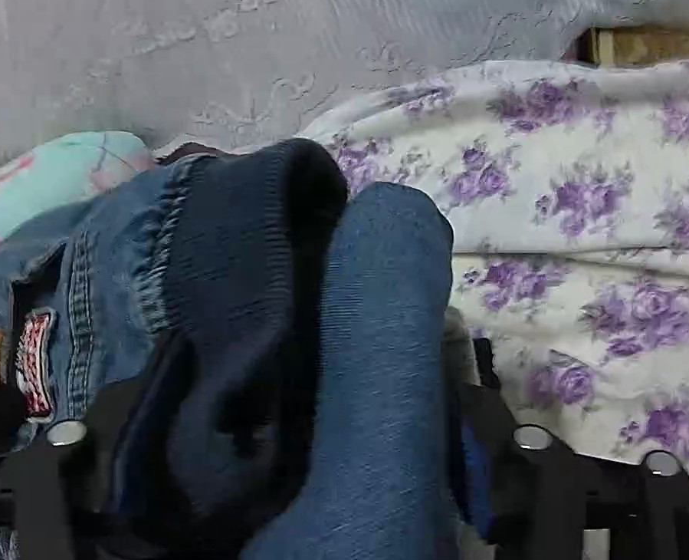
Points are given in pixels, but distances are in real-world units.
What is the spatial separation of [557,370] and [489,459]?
0.563ft

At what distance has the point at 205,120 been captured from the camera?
488 millimetres

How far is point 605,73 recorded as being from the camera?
285 millimetres

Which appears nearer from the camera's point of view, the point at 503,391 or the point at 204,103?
the point at 503,391

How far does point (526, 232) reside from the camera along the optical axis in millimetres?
274

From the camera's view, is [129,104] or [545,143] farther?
[129,104]

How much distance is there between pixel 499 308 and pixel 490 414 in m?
0.19

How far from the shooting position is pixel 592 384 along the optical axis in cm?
21.2

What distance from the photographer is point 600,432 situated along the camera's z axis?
0.19m

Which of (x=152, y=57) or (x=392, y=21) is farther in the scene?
(x=152, y=57)

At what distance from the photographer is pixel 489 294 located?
0.28m

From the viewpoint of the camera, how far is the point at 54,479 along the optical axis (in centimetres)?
6.3

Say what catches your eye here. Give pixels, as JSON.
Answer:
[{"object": "jeans", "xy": [385, 368]}]

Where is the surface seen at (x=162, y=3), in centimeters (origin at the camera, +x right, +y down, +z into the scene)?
(-18.8, -28.7, 40.6)

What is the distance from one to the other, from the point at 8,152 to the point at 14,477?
71.0cm

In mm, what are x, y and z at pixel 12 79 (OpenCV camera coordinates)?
(-454, -264, 486)

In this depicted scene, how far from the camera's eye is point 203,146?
51.3 cm

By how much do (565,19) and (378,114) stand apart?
0.573 ft
